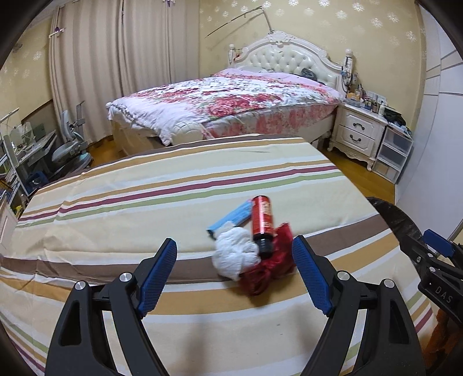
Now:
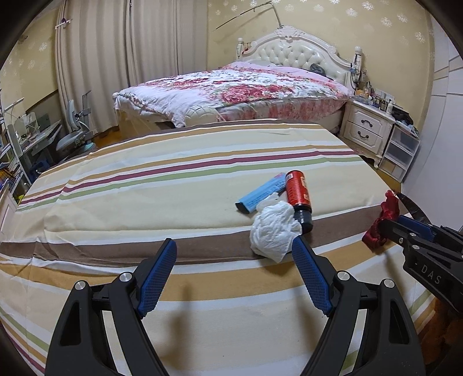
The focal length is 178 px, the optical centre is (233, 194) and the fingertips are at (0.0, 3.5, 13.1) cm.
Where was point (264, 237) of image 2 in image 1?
[219, 259]
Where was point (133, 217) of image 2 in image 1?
[120, 240]
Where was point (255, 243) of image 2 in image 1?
[215, 265]
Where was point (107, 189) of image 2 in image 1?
[98, 213]
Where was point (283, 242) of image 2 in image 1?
[234, 262]
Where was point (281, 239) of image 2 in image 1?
[232, 260]
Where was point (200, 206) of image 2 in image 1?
[176, 232]
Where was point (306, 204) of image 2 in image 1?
[266, 232]
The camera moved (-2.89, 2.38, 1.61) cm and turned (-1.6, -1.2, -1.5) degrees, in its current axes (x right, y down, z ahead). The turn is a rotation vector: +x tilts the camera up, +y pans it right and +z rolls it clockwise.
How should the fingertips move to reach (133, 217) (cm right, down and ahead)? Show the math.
Match in image 1: (120, 240)
Lens distortion: too large to triangulate
Estimated depth ≈ 17.2 cm
Right of the camera ≈ -11.0 cm
Down from the camera ≈ 2.5 cm
Offset = (right, down, depth) - fingertips = (-11.0, 2.5, 17.2) - (0.0, 3.5, 13.1) = (-11.0, -1.0, 4.1) cm
Between the fingers? no
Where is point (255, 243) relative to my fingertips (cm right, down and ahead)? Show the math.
Match in image 1: (215, 265)
Lens distortion: small
With the camera's turn undone = (215, 265) rotated by (1.6, 1.2, 1.5) degrees = (217, 259)
Parallax in x = 217 - 255 = -38 px
Pixels from centre = 217 - 233 = -16 px
Depth = (focal length × move right - pixels from centre × move ahead) / parallax = (178 × (-2.89) - (-16) × 1.61) / (-38) = (-514.42 - (-25.76)) / (-38) = -488.66 / (-38) = 12.9 cm
Right of the camera ≈ 1.6 cm
Down from the camera ≈ 3.7 cm
Offset = (right, down, depth) - fingertips = (1.6, 3.7, 12.9) - (0.0, 3.5, 13.1) = (1.6, 0.2, -0.2) cm
Between the fingers? yes
